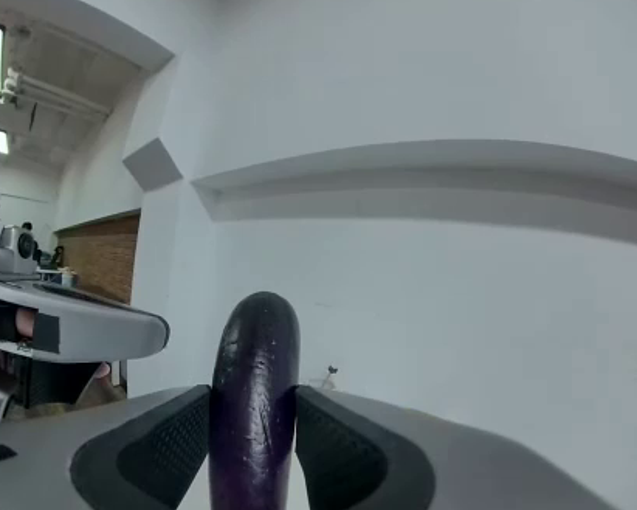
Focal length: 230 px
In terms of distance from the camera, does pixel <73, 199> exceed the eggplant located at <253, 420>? yes
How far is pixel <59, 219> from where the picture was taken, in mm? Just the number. 3037
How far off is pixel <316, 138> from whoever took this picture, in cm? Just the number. 69.6
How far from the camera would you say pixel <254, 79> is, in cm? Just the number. 84.2
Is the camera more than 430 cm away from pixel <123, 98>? no
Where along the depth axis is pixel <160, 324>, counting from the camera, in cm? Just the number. 11.6
